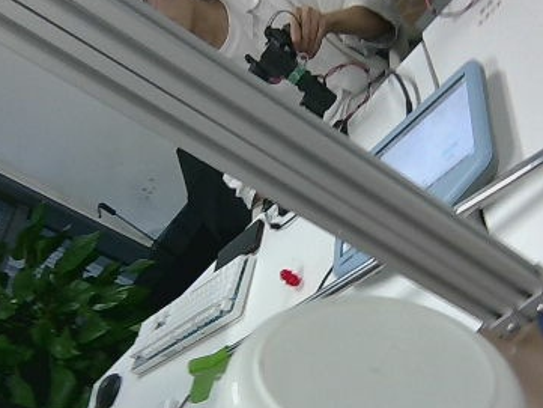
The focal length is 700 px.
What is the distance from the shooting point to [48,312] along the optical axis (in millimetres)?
2962

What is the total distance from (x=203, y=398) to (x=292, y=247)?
0.951 ft

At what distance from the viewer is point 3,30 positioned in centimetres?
42.2

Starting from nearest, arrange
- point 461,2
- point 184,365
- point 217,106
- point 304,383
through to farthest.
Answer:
1. point 304,383
2. point 217,106
3. point 461,2
4. point 184,365

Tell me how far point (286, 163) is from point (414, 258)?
0.132m

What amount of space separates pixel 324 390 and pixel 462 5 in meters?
1.089

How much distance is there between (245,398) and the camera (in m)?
0.125

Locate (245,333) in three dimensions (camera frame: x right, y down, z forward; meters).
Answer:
(-0.044, 0.221, 1.189)

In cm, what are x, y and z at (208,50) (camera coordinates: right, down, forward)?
(-4.0, -9.6, 44.7)

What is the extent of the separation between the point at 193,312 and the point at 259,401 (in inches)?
49.43

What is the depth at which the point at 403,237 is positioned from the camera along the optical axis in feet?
1.691

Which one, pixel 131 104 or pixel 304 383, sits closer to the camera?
pixel 304 383

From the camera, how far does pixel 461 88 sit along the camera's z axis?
36.86 inches

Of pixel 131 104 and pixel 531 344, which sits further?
pixel 531 344

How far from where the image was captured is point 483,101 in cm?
87.7

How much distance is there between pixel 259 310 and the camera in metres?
1.191

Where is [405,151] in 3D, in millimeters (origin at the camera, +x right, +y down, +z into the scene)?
(190, -75, 986)

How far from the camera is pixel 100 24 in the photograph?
16.66 inches

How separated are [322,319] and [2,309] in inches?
118.21

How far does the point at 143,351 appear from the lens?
4.946 feet

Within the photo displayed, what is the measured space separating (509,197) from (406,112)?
1.020ft

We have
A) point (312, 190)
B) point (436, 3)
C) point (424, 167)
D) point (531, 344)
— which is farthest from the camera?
point (436, 3)
